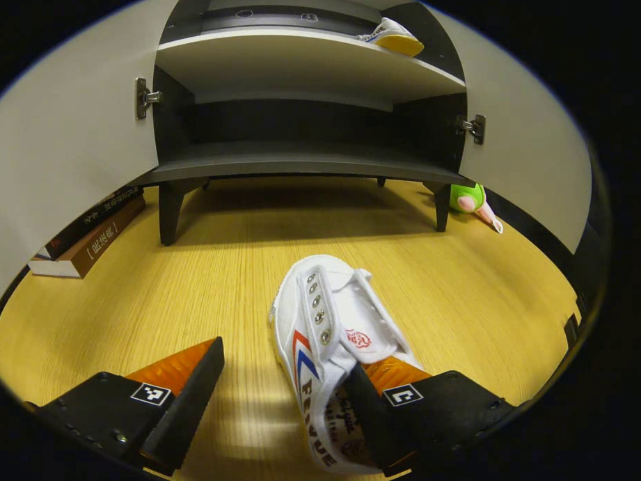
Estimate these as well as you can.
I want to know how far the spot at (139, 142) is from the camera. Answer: 14.7 cm
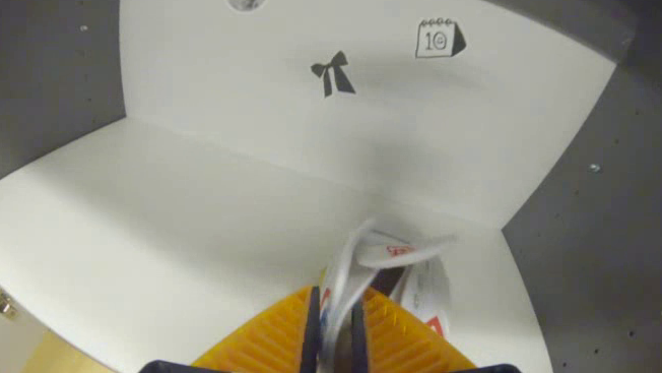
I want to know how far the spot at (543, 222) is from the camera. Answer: 26.2 cm
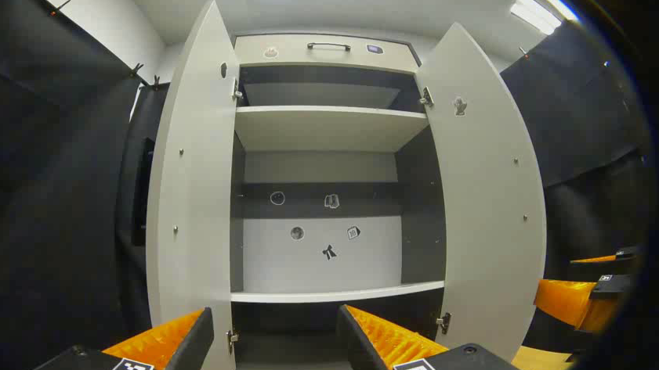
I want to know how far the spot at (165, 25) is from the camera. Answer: 132.2 cm
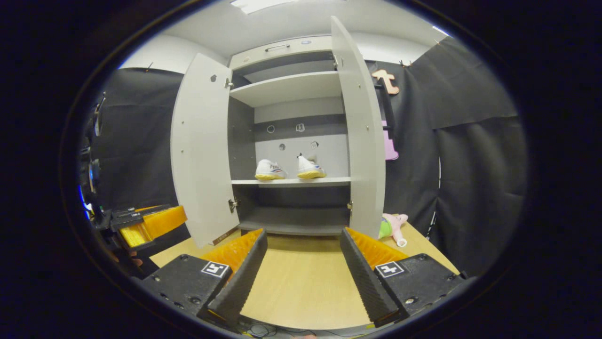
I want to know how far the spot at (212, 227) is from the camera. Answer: 40.9 cm
